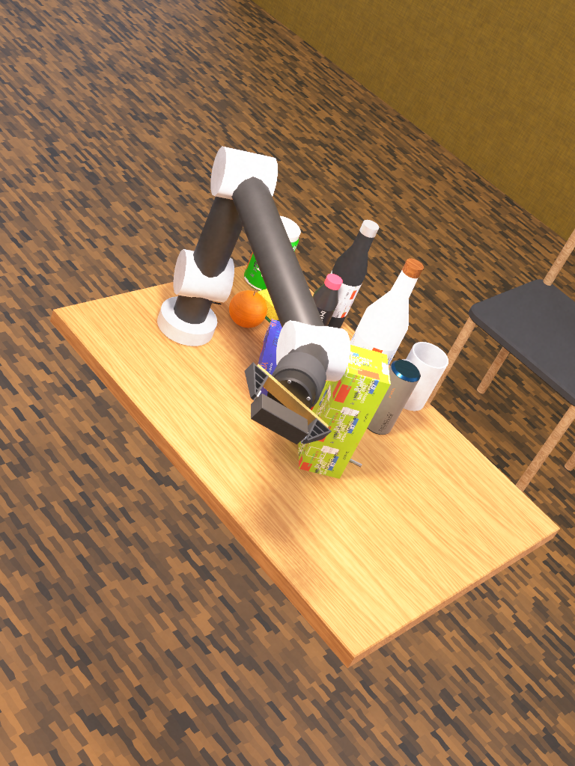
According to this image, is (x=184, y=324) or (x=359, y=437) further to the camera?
(x=184, y=324)

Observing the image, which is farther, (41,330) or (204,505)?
(41,330)

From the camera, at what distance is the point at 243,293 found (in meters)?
1.899

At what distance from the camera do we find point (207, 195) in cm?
386.1

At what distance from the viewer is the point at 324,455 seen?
66.09 inches

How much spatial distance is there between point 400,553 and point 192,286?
21.63 inches

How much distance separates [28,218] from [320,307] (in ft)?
5.791

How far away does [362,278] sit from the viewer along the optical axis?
1933 mm

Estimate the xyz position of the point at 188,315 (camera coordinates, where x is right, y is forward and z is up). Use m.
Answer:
(-0.169, 1.812, 0.115)

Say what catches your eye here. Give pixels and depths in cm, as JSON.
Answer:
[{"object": "bottle", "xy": [353, 271], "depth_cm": 191.3}, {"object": "block", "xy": [279, 419], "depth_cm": 134.4}]

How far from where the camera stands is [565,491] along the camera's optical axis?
10.758ft

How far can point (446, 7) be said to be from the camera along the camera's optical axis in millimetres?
4674

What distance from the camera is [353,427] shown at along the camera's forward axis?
1.639 m

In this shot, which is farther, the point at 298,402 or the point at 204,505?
the point at 204,505

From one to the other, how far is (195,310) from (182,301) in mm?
26

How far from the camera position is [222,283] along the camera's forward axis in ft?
5.800

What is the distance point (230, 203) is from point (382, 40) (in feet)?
11.773

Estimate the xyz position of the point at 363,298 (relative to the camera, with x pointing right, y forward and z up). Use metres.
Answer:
(0.264, 3.702, 0.293)
